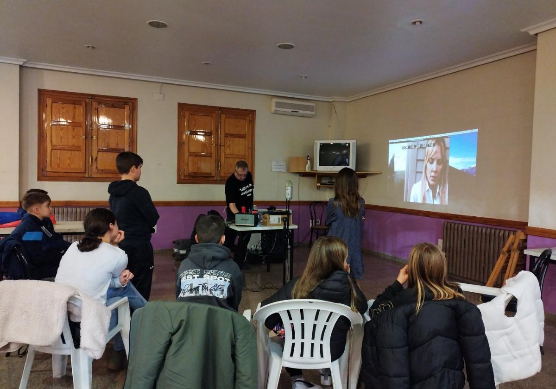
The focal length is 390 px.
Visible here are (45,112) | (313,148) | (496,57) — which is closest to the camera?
(496,57)

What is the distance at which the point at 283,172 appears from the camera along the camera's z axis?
23.1ft

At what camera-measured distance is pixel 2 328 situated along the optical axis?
1.72 meters

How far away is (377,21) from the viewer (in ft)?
12.3

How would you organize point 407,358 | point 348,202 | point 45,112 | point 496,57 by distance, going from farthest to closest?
point 45,112
point 496,57
point 348,202
point 407,358

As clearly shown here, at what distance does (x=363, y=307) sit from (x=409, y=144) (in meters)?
4.34

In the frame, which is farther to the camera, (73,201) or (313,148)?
(313,148)

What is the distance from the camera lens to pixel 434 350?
1.53m

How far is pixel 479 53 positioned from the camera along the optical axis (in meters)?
4.54

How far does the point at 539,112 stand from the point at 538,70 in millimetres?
423

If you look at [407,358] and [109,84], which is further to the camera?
[109,84]

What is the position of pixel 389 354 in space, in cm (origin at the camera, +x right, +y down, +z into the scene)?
(45, 64, 156)

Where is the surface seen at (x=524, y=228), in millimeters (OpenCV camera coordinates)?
(2686, 366, 4223)

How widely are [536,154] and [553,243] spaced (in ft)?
2.89

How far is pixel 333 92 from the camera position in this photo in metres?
6.73

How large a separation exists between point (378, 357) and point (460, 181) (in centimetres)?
407

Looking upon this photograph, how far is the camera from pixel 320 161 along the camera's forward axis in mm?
6789

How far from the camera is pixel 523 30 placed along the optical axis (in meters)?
3.84

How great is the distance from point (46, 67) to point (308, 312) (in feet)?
18.0

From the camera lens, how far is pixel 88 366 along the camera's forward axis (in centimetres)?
192

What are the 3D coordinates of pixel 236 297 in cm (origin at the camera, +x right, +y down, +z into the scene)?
(-22, 53, 200)

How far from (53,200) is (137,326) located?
489cm

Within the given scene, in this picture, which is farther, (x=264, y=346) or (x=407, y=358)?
(x=264, y=346)
